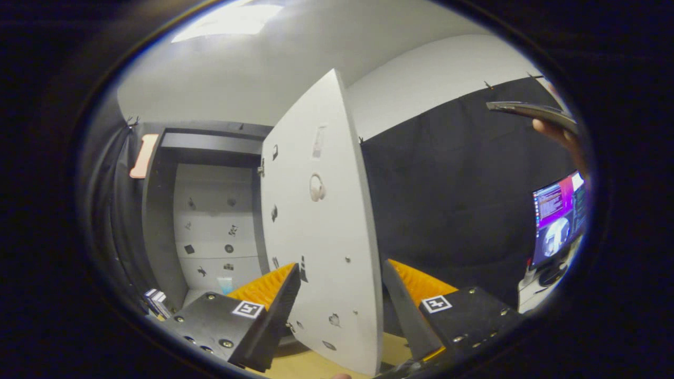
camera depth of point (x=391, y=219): 104.1 cm
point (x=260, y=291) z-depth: 8.6 cm
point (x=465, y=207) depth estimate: 68.4 cm
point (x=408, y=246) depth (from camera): 91.7 cm
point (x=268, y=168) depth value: 42.0 cm
